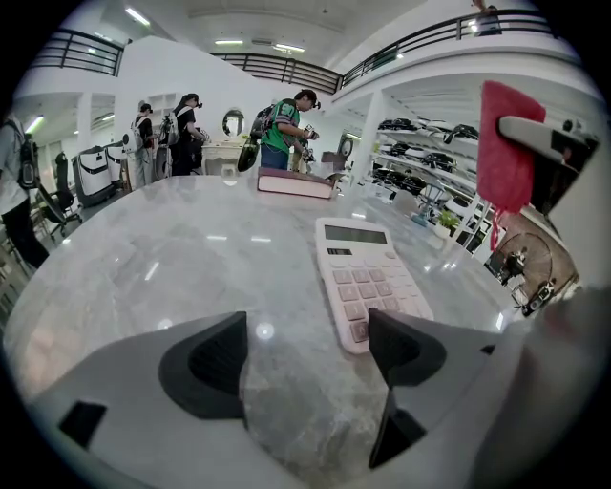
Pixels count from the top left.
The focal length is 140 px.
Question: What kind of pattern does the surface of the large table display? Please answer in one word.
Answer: Marbled

Question: Judging by depth only, is the point at (442, 244) nearer to the viewer than the calculator seen at (368, 278)? Write 1 for yes and 0 for no.
Answer: 0

Question: Find the distance between the point at (304, 251) and the camera.
Answer: ~7 inches.

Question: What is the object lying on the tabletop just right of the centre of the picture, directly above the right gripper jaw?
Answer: A white calculator

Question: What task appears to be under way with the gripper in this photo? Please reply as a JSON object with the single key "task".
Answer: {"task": "reaching towards a calculator on a table"}

